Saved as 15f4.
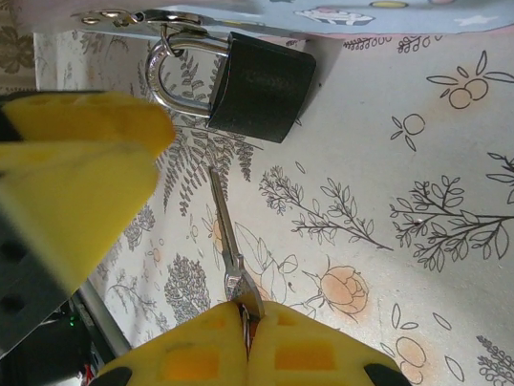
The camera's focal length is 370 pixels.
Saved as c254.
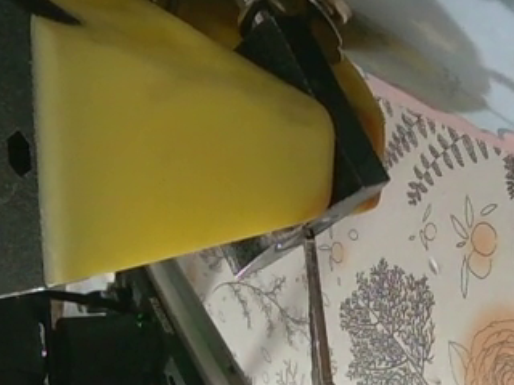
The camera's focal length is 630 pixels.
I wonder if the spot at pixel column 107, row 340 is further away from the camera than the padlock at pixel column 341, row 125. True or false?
True.

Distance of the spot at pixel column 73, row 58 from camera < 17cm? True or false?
True.

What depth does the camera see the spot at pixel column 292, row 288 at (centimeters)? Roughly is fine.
Approximately 29cm.

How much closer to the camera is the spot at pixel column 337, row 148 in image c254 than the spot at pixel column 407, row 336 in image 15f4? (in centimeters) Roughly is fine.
3cm.

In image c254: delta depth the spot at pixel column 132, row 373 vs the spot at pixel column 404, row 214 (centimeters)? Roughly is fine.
Approximately 20cm.

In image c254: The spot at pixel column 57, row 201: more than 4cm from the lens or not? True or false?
True.

